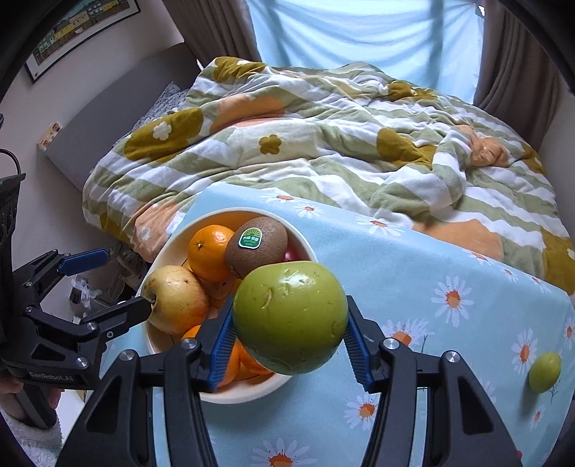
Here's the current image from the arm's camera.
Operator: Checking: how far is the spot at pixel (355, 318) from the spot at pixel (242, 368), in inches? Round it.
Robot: About 5 in
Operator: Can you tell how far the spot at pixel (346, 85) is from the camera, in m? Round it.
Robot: About 0.67 m
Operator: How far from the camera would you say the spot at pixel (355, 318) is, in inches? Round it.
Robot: About 4 in
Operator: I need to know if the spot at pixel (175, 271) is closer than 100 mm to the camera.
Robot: No
